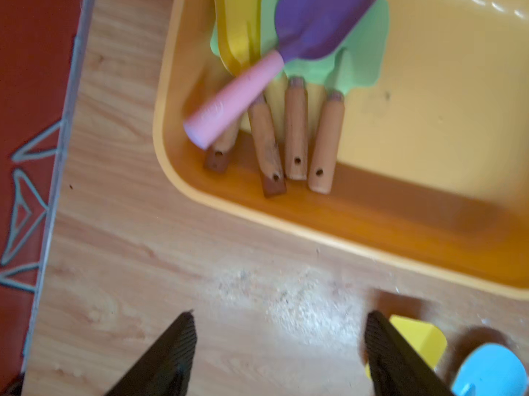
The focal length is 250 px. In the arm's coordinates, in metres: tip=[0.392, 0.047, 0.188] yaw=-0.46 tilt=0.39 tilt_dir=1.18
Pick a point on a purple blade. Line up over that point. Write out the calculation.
Purple blade: at (318, 14)
Spot straight below the gripper: (282, 222)
Error right in the image ≈ 0.032 m
Error up in the image ≈ 0.182 m
Image right, in the arm's axes = (cos(yaw), sin(yaw)) = (cos(-0.46), sin(-0.46)) = (0.896, -0.444)
Image up, in the arm's axes = (-sin(yaw), cos(yaw)) = (0.444, 0.896)
Move = error right × image right + error up × image up = 0.032 × (0.896, -0.444) + 0.182 × (0.444, 0.896) = (0.109, 0.149) m
New position = tip + move = (0.392, 0.047) + (0.109, 0.149) = (0.501, 0.196) m
Length of the move = √(0.109² + 0.149²) = 0.185 m
Already lined up (within 0.02 m)? 0.185 ≥ 0.02, so no
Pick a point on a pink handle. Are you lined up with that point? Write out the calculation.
Pink handle: at (234, 98)
Spot straight below the gripper: (282, 222)
Error right in the image ≈ -0.039 m
Error up in the image ≈ 0.108 m
Image right, in the arm's axes = (cos(yaw), sin(yaw)) = (cos(-0.46), sin(-0.46)) = (0.896, -0.444)
Image up, in the arm's axes = (-sin(yaw), cos(yaw)) = (0.444, 0.896)
Move = error right × image right + error up × image up = -0.039 × (0.896, -0.444) + 0.108 × (0.444, 0.896) = (0.013, 0.114) m
New position = tip + move = (0.392, 0.047) + (0.013, 0.114) = (0.405, 0.161) m
Length of the move = √(0.013² + 0.114²) = 0.115 m
Lined up (within 0.02 m)? 0.115 ≥ 0.02, so no
